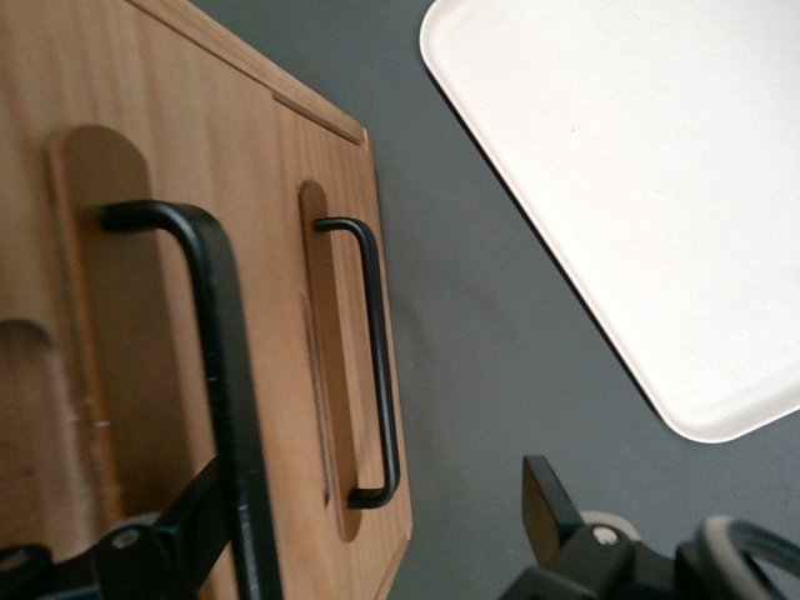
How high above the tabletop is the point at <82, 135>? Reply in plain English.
Its height is 289 mm.
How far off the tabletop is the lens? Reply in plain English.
It's 390 mm up.
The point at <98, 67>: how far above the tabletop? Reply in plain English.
Its height is 280 mm.
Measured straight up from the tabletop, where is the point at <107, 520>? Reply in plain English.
Its height is 303 mm.
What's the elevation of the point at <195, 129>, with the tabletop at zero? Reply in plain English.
Its height is 242 mm.
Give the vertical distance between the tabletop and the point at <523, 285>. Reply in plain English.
It's 0 mm up.
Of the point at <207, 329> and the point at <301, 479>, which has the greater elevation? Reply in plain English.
It's the point at <207, 329>.
